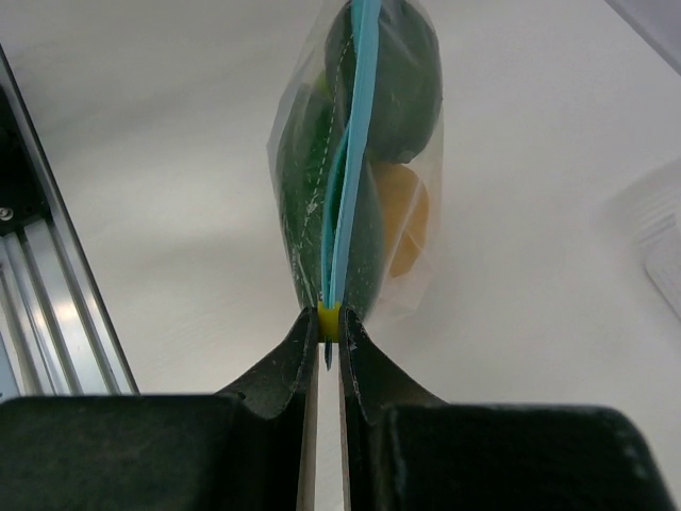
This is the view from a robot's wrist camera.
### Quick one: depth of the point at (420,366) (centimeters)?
About 38.8 centimetres

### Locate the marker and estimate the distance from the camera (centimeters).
Not found

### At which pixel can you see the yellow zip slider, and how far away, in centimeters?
(331,320), 14.7 centimetres

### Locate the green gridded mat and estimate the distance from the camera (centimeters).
Can't see any green gridded mat

